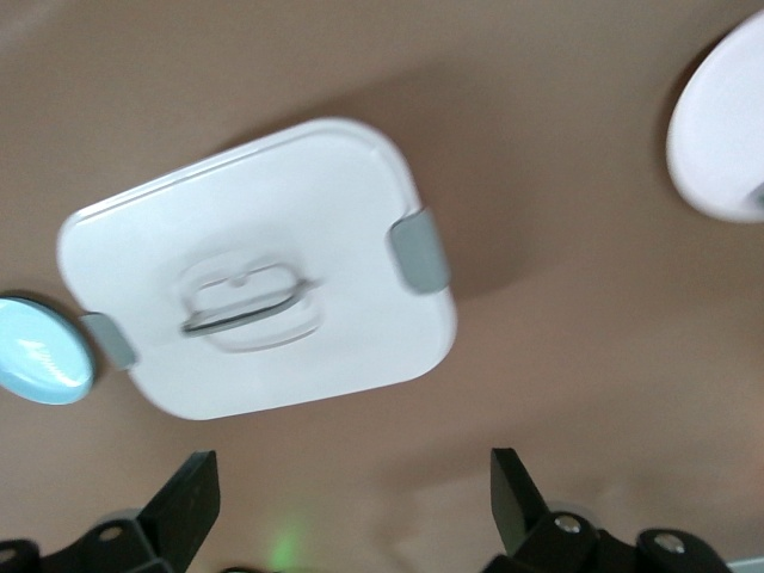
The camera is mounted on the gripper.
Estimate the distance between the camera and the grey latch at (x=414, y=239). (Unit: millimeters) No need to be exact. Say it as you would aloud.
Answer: Three hundred fifty-three millimetres
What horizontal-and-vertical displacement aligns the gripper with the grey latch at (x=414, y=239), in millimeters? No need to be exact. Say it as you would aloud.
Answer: Right: thirty-six millimetres; up: seventy-five millimetres
